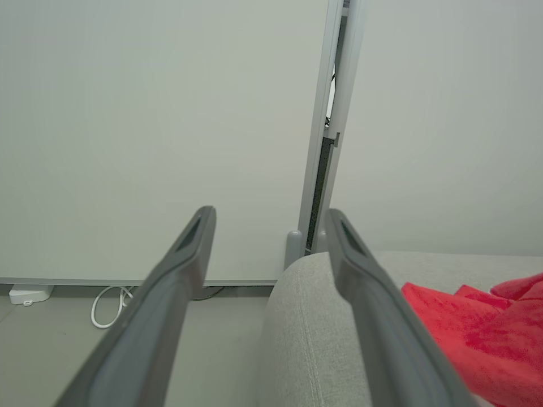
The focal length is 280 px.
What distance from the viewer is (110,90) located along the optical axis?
22.01 inches

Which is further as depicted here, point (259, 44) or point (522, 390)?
point (259, 44)

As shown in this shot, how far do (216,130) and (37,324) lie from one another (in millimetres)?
669

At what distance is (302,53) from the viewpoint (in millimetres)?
567

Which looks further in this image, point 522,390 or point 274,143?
point 274,143

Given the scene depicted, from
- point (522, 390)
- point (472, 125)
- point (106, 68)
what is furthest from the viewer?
point (472, 125)

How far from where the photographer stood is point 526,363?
18.1cm

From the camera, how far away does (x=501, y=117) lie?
0.65 metres

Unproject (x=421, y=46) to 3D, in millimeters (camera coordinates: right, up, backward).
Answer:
(313, 330, -571)

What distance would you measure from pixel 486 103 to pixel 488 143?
10.2cm

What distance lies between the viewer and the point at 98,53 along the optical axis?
0.53 m

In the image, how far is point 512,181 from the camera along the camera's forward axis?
721 mm

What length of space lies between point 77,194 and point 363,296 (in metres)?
0.74

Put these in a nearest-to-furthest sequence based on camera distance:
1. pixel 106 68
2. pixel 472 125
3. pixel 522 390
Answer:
pixel 522 390 → pixel 106 68 → pixel 472 125

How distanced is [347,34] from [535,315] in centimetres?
56.5

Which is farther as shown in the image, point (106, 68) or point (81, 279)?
point (81, 279)

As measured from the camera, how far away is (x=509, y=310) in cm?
22.2

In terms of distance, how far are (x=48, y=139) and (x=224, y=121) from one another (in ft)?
1.24

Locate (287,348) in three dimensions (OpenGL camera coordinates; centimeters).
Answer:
(1.8, -17.3, -32.9)

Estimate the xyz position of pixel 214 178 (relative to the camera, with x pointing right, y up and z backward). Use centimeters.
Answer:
(-13.6, 5.9, -65.8)

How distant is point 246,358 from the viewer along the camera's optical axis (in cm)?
65.7

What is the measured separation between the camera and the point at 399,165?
684mm

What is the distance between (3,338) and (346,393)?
823 millimetres
